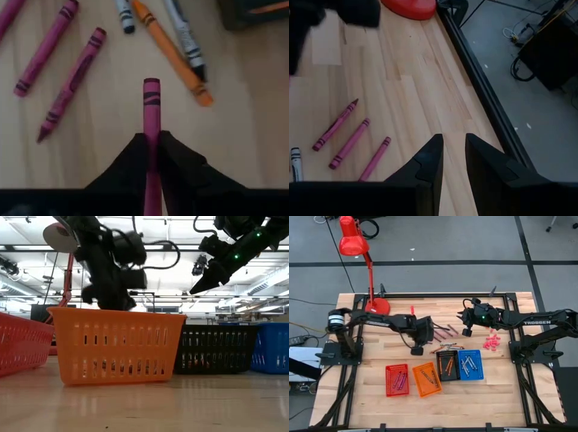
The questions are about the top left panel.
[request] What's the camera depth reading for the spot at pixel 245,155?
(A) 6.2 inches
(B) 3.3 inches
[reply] A
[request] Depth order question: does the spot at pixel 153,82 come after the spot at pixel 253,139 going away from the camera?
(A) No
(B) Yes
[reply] A
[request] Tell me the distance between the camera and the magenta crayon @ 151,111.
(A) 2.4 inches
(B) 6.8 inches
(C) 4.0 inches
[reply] C
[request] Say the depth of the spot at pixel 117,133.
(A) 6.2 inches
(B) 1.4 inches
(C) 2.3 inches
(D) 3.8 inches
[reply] A
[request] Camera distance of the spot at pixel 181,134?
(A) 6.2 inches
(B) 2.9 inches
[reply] A
